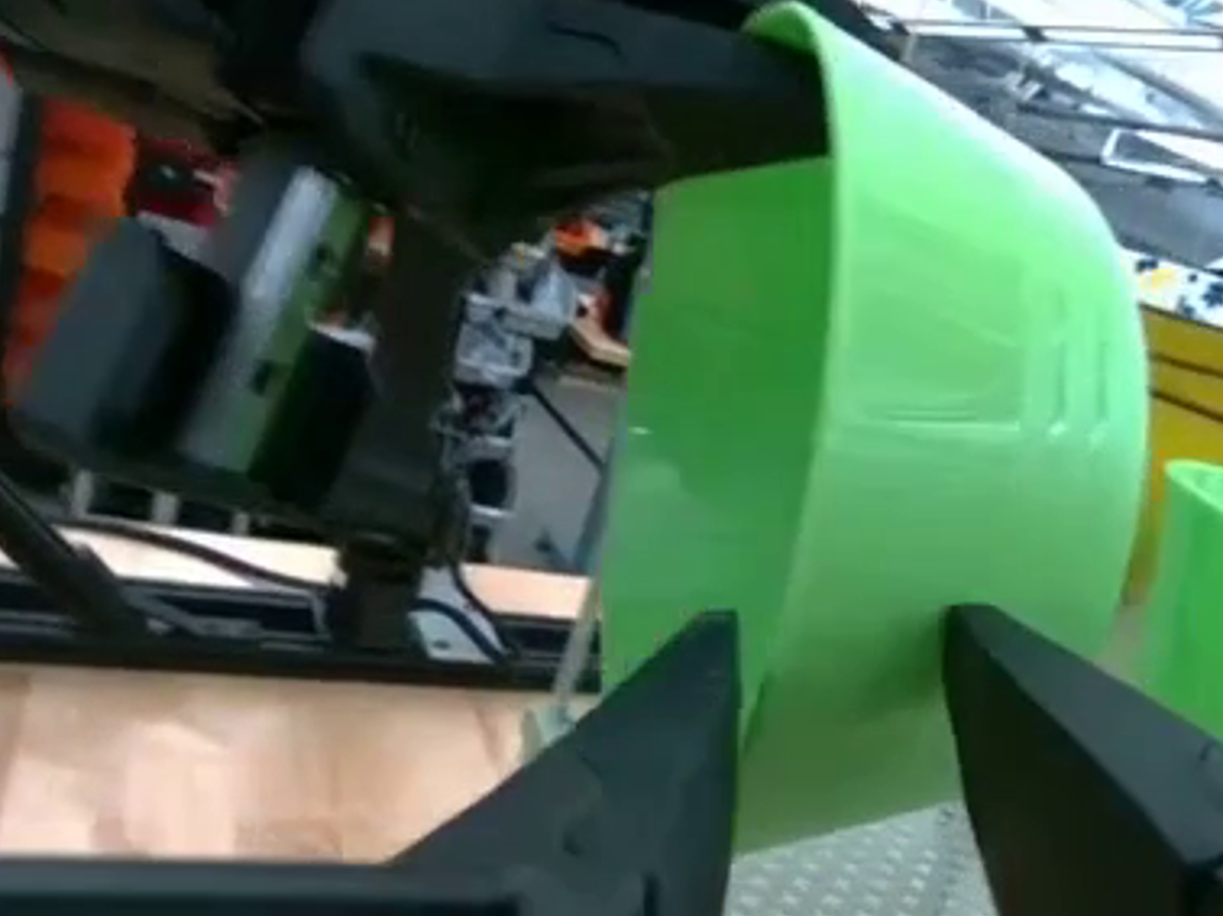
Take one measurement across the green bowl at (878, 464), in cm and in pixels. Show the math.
Physical span ≈ 8.6 cm
Opposite edges: (829, 825), (932, 88)
Span in pixels = √((932 − 829)² + (825 − 88)²) = 744 px
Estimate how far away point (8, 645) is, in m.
0.55
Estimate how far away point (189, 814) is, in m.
0.49
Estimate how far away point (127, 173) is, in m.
2.24
